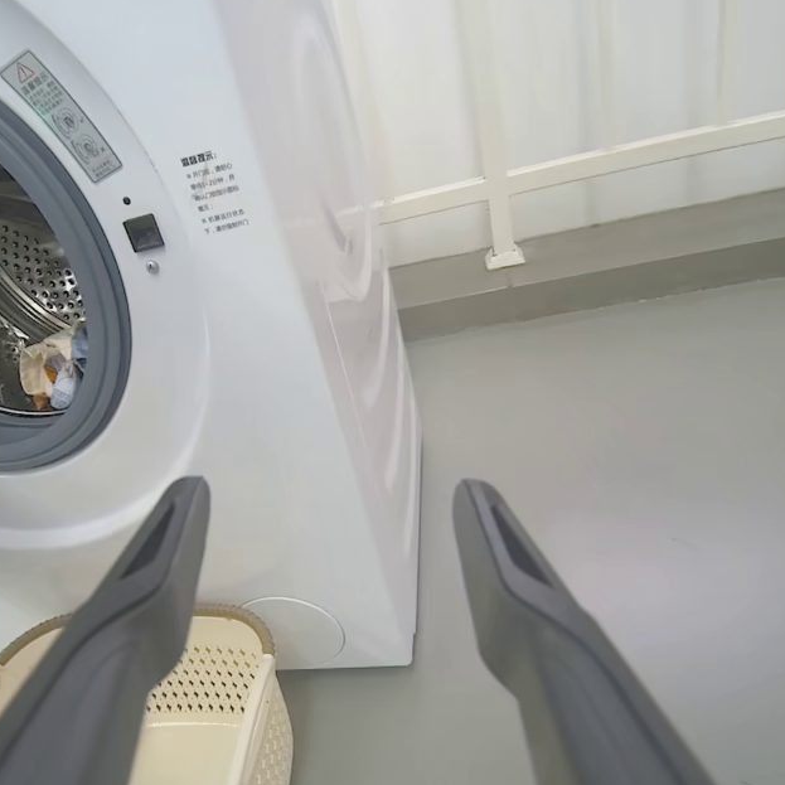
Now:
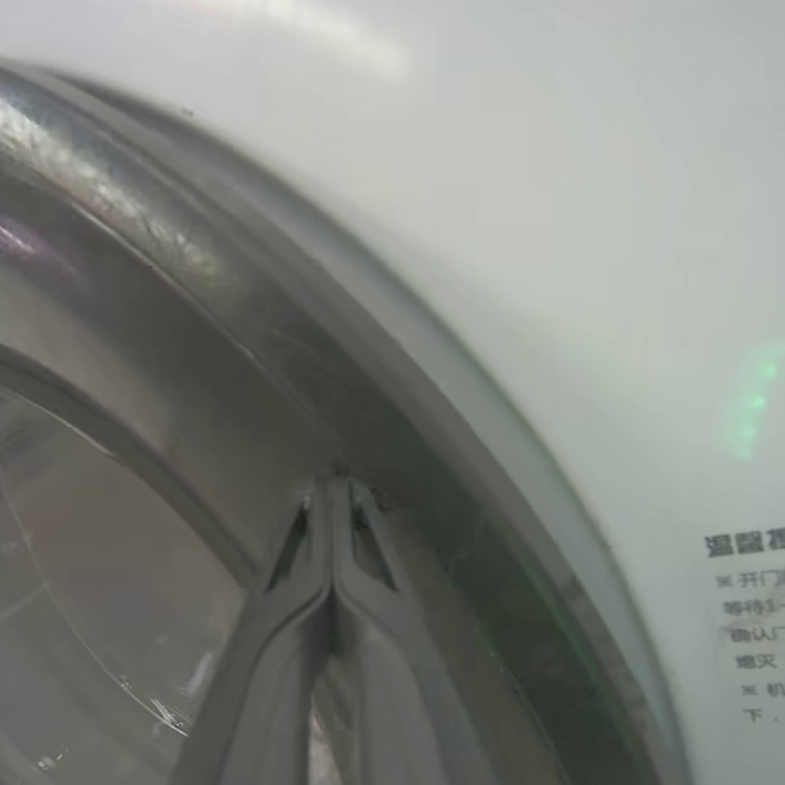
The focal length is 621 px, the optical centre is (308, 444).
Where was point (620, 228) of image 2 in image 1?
[116, 91]
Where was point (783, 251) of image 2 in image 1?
[161, 106]
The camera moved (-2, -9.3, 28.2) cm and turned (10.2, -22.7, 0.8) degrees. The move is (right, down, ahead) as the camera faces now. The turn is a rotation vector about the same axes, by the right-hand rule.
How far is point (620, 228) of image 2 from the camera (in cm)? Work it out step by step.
In image 1: (116, 91)
Lens distortion: small
Without the rotation = (116, 91) rotated by (-10.2, 22.7, -0.8) degrees = (370, 237)
Disparity in x = 370 - 620 = -250 px
Pixels from centre = 370 - 308 = 62 px
Depth = (focal length * move right - pixels from centre * move ahead) / disparity = (621 * (-2) - 62 * 28.2) / (-250) = (-1242 - 1748.4) / (-250) = -2990.4 / (-250) = 12.0 cm
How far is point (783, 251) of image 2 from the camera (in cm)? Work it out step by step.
In image 1: (161, 106)
Lens distortion: too large to triangulate
Depth: about 10.6 cm
